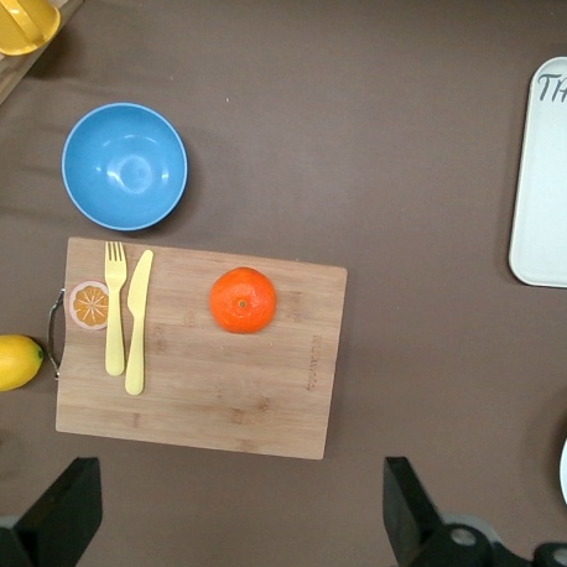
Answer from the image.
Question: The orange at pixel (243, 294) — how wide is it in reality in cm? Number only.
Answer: 7.2

